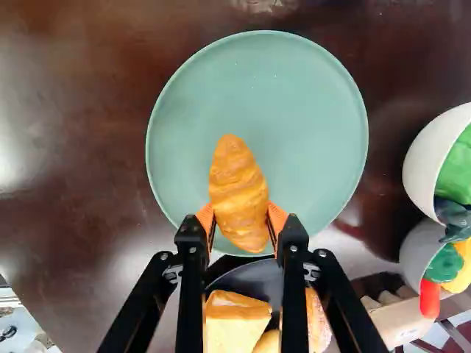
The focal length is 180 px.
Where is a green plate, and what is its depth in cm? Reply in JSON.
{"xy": [309, 110], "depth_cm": 19.7}
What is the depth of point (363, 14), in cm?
17.5
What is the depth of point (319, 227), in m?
0.249
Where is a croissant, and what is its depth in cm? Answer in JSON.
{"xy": [234, 180], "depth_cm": 16.6}
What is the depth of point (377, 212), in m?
0.275
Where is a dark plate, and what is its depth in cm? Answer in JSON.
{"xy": [254, 279], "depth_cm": 28.3}
